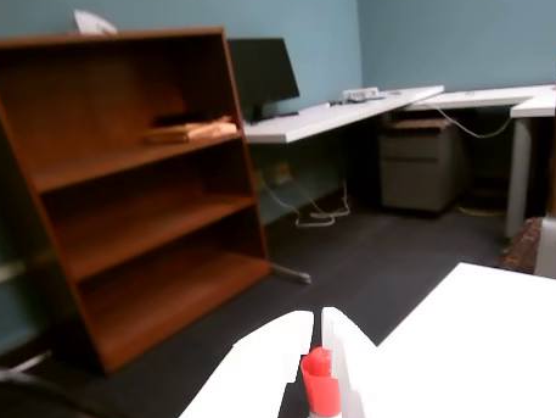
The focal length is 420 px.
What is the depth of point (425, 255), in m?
1.74
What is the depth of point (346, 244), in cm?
196.0
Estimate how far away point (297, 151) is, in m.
2.28
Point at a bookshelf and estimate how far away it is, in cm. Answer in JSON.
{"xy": [129, 183], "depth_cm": 159.7}
